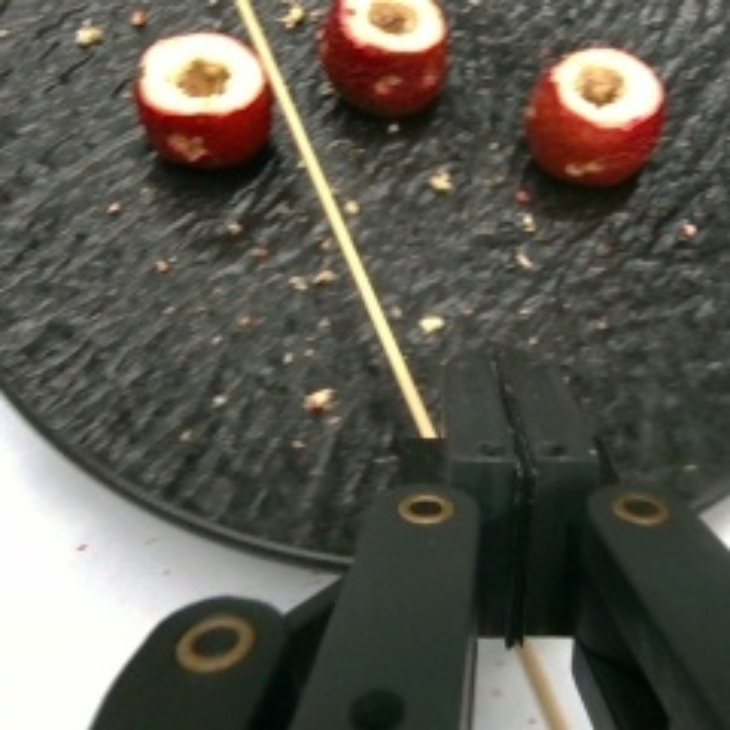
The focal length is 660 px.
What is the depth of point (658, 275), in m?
0.146
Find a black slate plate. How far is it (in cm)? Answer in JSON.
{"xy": [159, 366], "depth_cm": 12.3}
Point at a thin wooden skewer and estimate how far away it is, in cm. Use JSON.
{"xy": [406, 381], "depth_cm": 13.1}
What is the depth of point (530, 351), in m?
0.137
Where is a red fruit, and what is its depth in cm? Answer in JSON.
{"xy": [205, 98], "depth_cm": 13.9}
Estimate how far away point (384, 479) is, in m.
0.116
